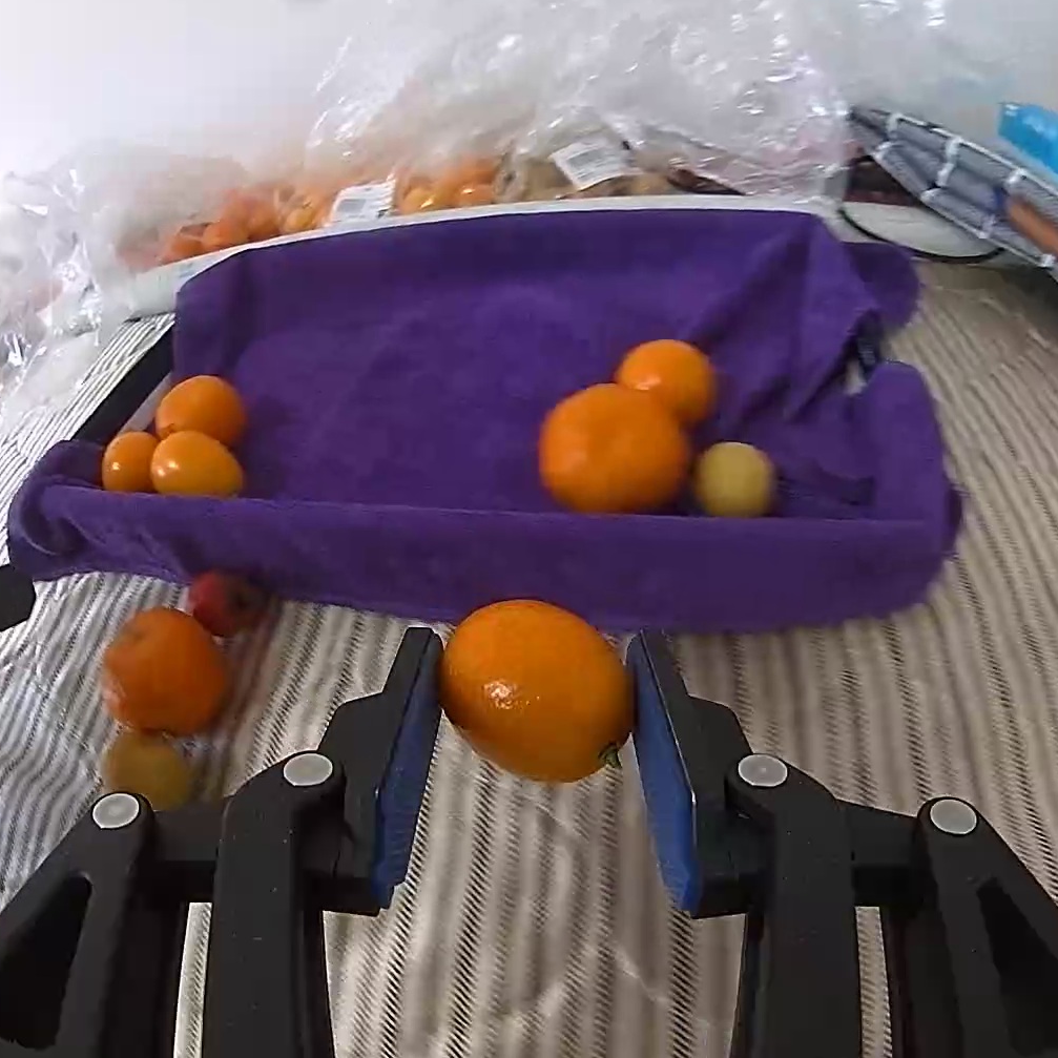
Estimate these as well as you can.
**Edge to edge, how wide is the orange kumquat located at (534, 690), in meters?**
about 0.036 meters

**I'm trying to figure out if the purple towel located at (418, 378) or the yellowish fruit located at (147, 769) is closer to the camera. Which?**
the yellowish fruit

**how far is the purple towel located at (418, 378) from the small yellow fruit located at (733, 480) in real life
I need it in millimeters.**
about 151 millimeters

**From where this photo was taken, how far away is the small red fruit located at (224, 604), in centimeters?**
about 18.3 centimeters

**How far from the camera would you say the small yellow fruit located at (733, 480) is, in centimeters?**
about 17.6 centimeters

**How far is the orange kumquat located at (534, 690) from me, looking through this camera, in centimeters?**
about 10.2 centimeters

